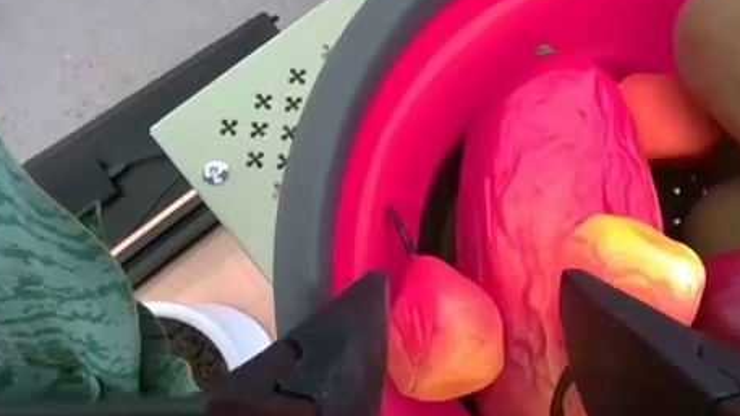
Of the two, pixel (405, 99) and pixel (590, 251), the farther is pixel (405, 99).
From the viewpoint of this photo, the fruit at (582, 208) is 129mm away.
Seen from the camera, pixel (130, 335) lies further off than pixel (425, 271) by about 42mm.
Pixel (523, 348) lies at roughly 129mm from the camera.
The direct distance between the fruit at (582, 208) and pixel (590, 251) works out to 19mm.
